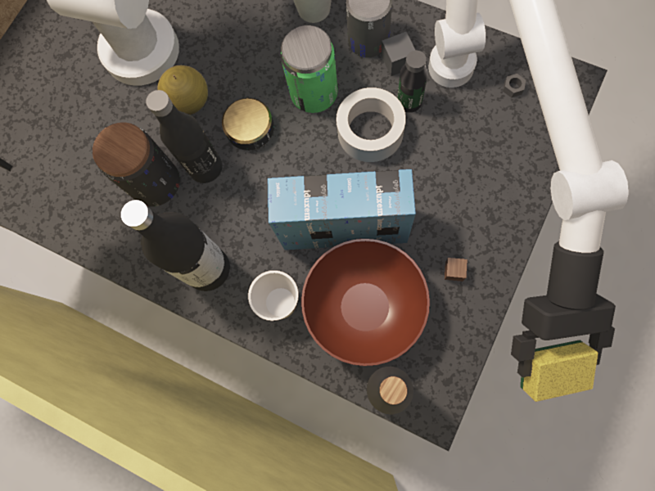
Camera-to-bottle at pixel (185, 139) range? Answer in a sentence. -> Relative to the camera, the bottle at pixel (185, 139) sits at a depth of 816 millimetres.
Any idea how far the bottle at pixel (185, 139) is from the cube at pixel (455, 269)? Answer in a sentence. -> The distance of the bottle at pixel (185, 139) from the cube at pixel (455, 269) is about 449 millimetres.
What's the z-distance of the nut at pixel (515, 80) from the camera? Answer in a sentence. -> The nut at pixel (515, 80) is at a depth of 963 millimetres.
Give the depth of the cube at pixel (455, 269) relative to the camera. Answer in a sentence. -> The cube at pixel (455, 269) sits 868 millimetres from the camera.
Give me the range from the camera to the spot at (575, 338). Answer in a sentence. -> From the viewpoint of this photo, the spot at (575, 338) is 1539 millimetres away.
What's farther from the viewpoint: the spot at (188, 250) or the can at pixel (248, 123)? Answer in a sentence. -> When the spot at (188, 250) and the can at pixel (248, 123) are compared by camera distance, the farther is the can at pixel (248, 123).
